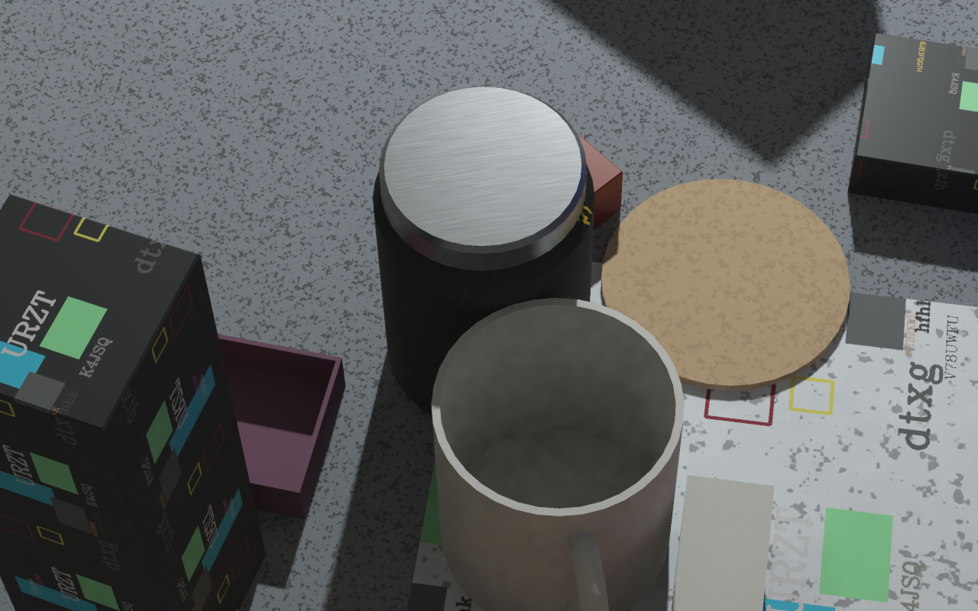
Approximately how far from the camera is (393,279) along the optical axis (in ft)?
2.777

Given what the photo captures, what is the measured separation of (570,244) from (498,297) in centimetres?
3.3

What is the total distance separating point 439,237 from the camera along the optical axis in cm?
80.8

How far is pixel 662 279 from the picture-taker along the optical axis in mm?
947

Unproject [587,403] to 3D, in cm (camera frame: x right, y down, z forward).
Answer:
(3.9, 3.9, 88.7)

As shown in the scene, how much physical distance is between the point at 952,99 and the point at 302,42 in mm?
293

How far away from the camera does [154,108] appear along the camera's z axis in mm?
1007

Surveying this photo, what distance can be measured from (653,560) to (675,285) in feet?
0.459

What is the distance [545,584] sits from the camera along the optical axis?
0.829 meters

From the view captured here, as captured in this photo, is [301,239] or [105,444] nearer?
[105,444]

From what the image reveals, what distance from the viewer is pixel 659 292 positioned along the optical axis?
0.943 m

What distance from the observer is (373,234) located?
0.968m

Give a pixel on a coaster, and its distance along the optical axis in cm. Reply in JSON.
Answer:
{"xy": [729, 282], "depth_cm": 94.6}

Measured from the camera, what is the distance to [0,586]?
2.885 ft

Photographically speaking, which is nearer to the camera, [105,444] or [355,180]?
[105,444]

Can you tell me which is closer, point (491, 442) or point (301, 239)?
point (491, 442)

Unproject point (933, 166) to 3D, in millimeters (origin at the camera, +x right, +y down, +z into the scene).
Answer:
(188, -59, 950)

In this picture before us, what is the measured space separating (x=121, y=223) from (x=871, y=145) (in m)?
0.324
